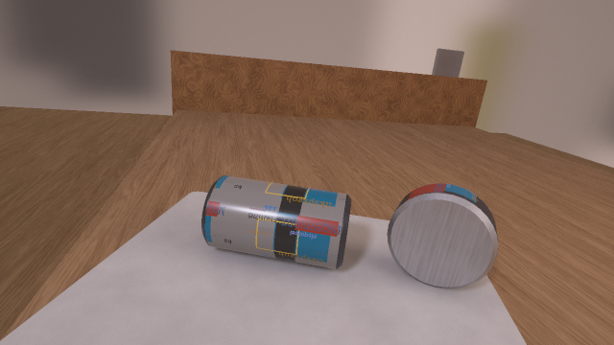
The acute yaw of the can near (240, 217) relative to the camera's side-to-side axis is 9°.
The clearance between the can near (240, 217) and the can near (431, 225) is 3.4 cm.
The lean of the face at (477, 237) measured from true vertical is 0°.
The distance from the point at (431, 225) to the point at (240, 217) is 15.5 cm.
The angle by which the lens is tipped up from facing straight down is 71°.
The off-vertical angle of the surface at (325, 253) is 10°.
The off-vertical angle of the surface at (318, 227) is 27°.
